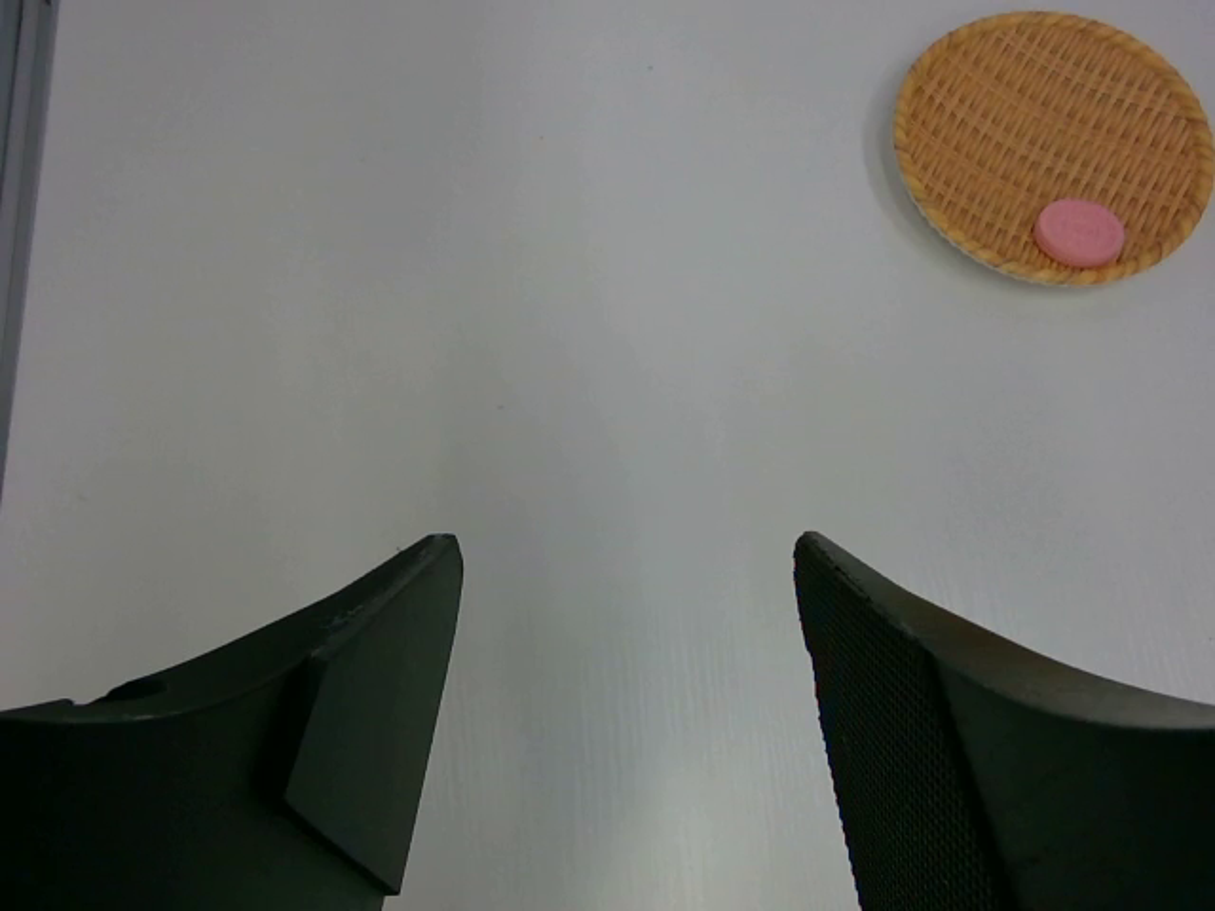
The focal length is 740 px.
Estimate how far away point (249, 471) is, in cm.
38.6
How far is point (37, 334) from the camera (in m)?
0.41
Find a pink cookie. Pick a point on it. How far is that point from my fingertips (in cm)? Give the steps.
Where the fingertips would meet: pixel (621, 552), depth: about 14.9 cm
Pink cookie: pixel (1077, 232), depth: about 39.6 cm
Ahead = object depth - fingertip depth = 39.6 - 14.9 = 24.7 cm
Right of the fingertips: about 24.7 cm
Down from the fingertips: about -14.0 cm
Straight-line distance = sqrt(ahead^2 + right^2 + down^2) = sqrt(24.7^2 + 24.7^2 + (-14.0)^2) = 37.6 cm
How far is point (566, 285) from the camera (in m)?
0.41
